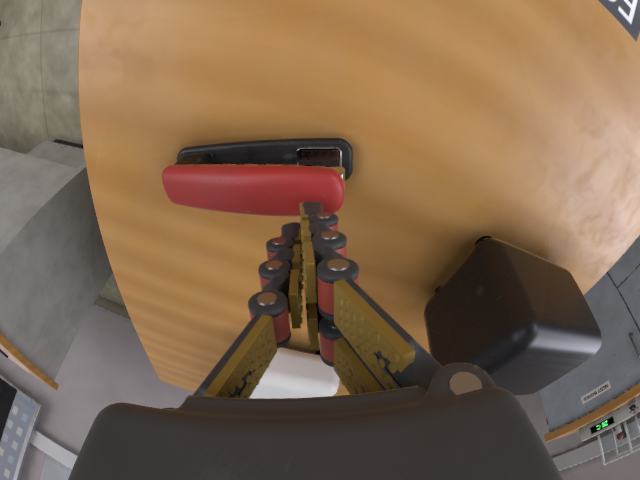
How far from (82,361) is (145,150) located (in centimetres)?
219.8

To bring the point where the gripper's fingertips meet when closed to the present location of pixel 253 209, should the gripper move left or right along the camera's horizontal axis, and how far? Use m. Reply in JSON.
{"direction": "left", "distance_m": 0.035}

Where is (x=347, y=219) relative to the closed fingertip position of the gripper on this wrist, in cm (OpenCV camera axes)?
(3.5, -2.3, 9.5)

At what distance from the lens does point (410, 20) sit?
148 millimetres

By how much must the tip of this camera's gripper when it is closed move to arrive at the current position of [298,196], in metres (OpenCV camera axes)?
(-0.004, -0.031, 0.012)

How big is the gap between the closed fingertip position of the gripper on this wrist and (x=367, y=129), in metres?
0.105

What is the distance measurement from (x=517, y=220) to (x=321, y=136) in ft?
0.687

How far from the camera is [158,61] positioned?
172 millimetres

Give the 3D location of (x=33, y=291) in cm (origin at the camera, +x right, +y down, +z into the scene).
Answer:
(-99.0, 17.8, 64.5)

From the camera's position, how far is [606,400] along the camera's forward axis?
63.9 cm

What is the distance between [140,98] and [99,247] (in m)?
1.243

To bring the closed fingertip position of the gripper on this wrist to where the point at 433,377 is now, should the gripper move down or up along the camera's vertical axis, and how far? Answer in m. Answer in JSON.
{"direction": "down", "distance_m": 0.025}

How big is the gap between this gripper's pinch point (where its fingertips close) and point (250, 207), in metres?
0.050

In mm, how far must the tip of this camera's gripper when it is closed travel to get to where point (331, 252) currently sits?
56

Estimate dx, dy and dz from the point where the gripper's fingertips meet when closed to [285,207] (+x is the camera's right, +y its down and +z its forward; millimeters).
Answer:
(-12, -25, 19)

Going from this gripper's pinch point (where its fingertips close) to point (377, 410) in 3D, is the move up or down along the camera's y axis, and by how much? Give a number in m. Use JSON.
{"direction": "down", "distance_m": 0.028}

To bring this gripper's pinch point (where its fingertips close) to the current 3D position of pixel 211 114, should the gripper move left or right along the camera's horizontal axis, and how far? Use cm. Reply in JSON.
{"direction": "left", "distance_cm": 7.5}

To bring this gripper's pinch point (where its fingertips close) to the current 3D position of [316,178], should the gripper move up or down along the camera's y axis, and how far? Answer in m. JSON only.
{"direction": "up", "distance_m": 0.041}

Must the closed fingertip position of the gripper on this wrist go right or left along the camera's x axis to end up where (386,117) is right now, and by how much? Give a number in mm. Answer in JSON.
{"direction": "right", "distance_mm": 59}

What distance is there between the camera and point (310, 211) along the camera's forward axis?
15.5cm
